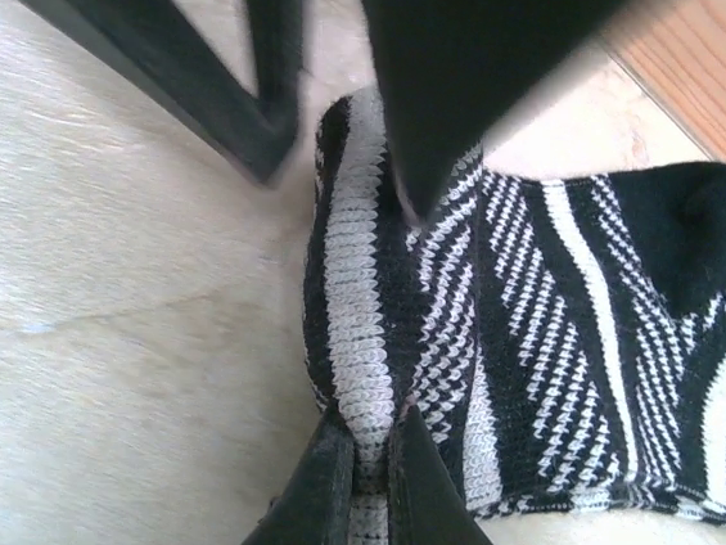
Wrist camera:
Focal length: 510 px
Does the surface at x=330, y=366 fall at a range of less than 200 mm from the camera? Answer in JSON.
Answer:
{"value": true}
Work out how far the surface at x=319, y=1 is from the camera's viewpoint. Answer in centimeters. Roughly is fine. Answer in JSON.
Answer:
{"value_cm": 15}
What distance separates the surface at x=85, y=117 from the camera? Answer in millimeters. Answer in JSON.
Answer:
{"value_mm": 106}
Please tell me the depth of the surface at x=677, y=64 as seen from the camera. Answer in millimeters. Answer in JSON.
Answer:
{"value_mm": 193}
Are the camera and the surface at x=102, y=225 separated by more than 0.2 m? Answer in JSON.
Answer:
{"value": false}
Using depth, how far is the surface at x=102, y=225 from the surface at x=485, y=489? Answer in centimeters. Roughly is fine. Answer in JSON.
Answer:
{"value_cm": 9}
